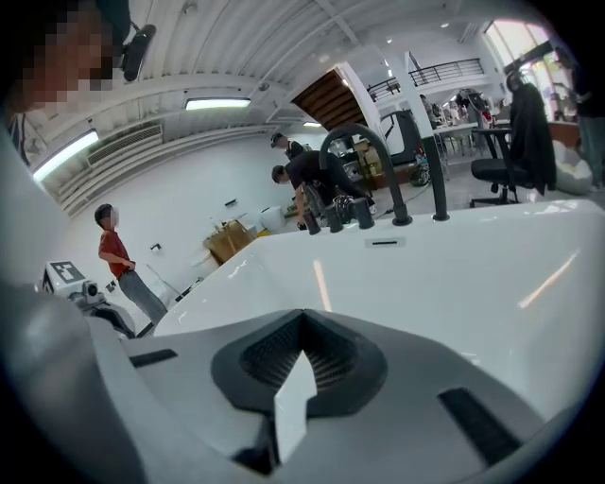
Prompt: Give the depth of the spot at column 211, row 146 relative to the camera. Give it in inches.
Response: Roughly 96.2in.

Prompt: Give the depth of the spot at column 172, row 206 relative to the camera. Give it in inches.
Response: Roughly 80.1in.

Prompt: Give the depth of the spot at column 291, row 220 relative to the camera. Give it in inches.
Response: Roughly 129.3in.

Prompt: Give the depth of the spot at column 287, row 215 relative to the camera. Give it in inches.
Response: Roughly 138.8in.

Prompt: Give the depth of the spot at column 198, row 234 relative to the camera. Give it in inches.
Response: Roughly 93.4in.

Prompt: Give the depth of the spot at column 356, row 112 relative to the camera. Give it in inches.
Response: Roughly 104.0in.

